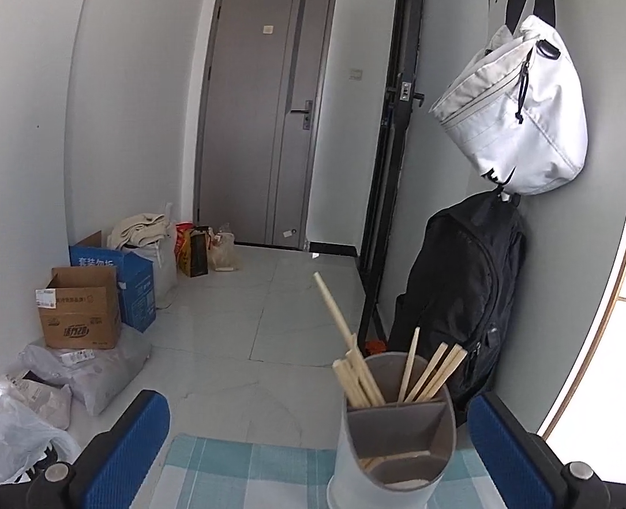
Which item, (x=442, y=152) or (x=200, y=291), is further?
(x=200, y=291)

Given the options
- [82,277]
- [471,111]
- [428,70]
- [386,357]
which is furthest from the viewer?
[428,70]

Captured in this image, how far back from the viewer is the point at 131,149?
161.0cm

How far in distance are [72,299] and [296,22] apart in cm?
226.5

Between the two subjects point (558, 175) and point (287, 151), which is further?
point (287, 151)

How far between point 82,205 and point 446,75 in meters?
1.430

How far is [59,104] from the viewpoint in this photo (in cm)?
91.8

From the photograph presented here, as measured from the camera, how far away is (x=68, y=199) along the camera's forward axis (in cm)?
113.1

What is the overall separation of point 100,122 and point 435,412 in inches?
62.26

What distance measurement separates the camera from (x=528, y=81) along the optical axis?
0.350m

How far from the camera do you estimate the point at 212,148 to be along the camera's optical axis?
2467 millimetres

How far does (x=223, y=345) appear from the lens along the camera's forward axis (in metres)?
1.355

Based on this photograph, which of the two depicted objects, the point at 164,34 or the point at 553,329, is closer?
the point at 553,329

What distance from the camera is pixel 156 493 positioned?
302mm

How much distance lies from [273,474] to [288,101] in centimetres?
240.5

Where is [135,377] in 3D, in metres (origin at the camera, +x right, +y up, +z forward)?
(-0.618, -0.407, 1.066)

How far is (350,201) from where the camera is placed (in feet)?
8.401

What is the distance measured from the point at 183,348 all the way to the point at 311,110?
181.7cm

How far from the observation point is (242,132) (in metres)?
2.429

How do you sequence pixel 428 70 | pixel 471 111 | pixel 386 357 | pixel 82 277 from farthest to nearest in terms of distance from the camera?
pixel 428 70
pixel 82 277
pixel 471 111
pixel 386 357

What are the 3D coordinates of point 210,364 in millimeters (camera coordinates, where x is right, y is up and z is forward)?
(-378, -395, 1219)

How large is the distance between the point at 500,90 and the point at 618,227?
227mm

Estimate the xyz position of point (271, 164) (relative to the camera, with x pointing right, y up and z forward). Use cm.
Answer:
(-29.7, 65.0, 250.2)
